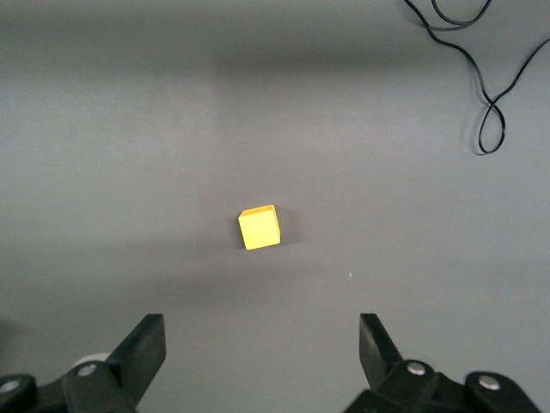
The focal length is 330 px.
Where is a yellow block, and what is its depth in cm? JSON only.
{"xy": [259, 223], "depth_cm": 47.5}
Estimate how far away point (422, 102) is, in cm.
49.1
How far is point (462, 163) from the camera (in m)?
0.504
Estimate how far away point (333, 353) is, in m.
0.561
